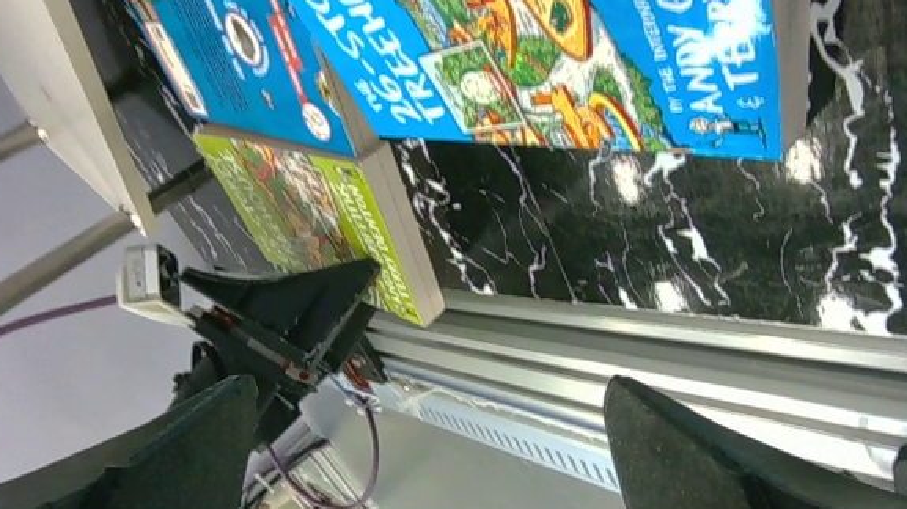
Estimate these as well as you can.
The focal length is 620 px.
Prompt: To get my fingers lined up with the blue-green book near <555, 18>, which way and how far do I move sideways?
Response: Right 4.1 cm.

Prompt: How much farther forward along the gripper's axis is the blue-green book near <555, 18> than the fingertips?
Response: 11.7 cm.

